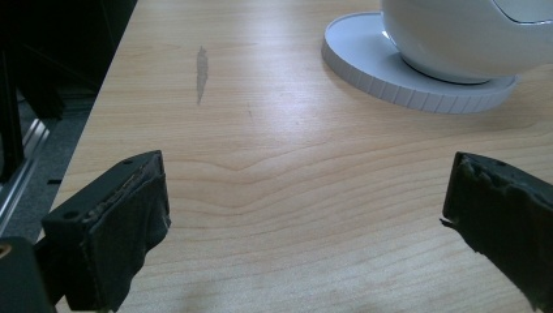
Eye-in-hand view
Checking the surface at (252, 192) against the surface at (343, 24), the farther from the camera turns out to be the surface at (343, 24).
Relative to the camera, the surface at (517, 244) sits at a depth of 7 cm.
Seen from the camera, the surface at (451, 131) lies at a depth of 20 cm.
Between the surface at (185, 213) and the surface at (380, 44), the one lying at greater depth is the surface at (380, 44).
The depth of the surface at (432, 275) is 12 cm.
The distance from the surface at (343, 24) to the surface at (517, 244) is 27 cm.
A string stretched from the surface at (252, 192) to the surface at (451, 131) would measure 15 cm.
